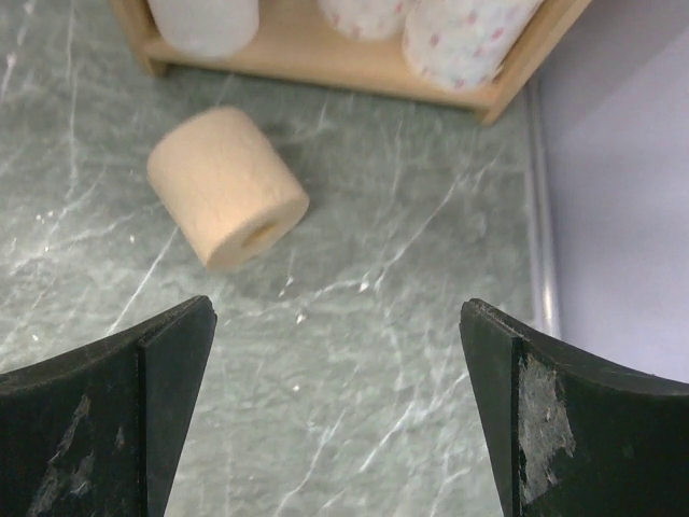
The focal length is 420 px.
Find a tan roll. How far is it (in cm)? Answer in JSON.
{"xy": [226, 189], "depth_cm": 35.4}
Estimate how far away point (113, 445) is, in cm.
8.5
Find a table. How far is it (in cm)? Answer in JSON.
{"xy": [377, 253], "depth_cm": 46.4}
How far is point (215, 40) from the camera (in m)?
0.406
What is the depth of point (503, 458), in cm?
11.2
